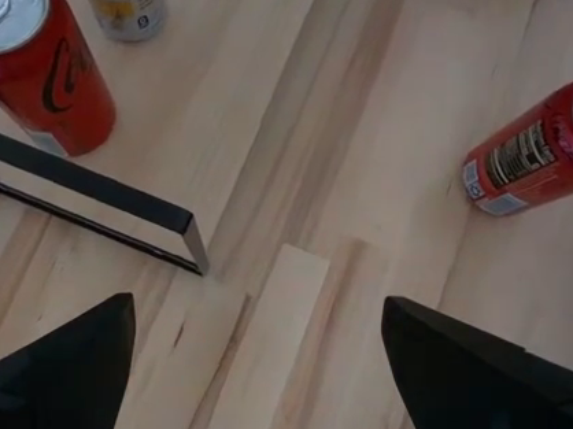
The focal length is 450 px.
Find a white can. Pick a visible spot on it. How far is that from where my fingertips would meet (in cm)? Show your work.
Where the fingertips would meet: at (271, 320), depth ≈ 11.0 cm
White can: at (125, 26), depth ≈ 32.7 cm
Ahead = object depth - fingertip depth = 32.7 - 11.0 = 21.7 cm
Right of the fingertips ≈ -8.8 cm
Down from the fingertips ≈ -17.9 cm
Straight-line distance = √(ahead² + right² + down²) = √(21.7² + (-8.8)² + (-17.9)²) = 29.5 cm
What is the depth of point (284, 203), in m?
0.372
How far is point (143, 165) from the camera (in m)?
0.330
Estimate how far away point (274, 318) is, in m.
0.354
